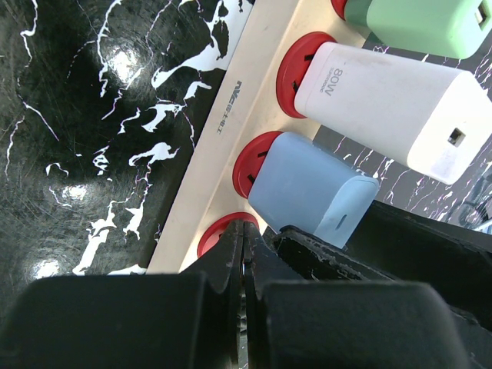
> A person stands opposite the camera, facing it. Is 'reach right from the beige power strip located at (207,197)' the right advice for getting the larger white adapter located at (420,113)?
no
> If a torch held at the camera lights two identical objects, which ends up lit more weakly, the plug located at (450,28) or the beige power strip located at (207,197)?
the beige power strip
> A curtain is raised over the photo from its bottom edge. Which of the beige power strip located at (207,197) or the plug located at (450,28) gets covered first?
the beige power strip
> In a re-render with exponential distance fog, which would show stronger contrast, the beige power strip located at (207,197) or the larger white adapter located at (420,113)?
the larger white adapter
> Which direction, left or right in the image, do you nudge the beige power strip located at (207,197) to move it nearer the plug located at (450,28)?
right
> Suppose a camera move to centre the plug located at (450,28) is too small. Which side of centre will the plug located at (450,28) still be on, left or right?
right
